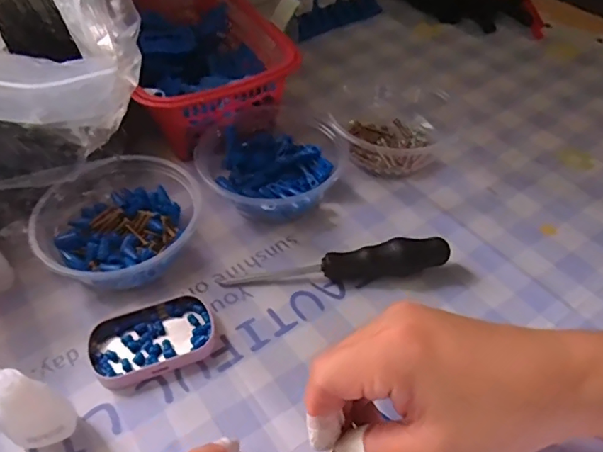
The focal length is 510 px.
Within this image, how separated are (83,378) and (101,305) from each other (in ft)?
0.178

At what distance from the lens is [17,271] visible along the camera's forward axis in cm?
36.1

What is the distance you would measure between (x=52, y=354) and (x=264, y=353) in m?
0.137

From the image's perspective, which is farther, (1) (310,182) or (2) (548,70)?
(2) (548,70)

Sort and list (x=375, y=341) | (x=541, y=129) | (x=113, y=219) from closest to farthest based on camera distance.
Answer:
(x=375, y=341) < (x=113, y=219) < (x=541, y=129)

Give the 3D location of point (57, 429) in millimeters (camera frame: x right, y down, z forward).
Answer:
(-137, 114, 280)

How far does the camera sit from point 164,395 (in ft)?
1.010

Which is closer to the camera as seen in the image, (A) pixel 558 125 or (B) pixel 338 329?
(B) pixel 338 329

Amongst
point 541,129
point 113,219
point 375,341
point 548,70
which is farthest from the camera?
point 548,70

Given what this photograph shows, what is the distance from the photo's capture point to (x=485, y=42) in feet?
1.935

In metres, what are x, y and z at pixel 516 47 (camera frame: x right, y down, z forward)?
(0.237, -0.197, 0.584)

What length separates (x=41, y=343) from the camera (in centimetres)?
32.9

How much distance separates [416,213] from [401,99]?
0.154 metres

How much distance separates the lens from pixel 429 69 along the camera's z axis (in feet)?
1.833

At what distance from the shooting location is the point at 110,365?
31.8cm

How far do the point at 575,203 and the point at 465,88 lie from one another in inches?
6.61

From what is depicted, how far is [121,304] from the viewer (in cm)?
35.0

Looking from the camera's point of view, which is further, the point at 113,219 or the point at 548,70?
the point at 548,70

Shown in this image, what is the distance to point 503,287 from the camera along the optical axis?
0.365 meters

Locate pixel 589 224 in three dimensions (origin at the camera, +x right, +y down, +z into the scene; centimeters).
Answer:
(21.8, -0.1, 40.4)

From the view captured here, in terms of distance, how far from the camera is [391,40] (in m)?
0.605

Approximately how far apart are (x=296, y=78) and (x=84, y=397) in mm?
366

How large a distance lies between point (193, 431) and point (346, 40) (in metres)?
0.468
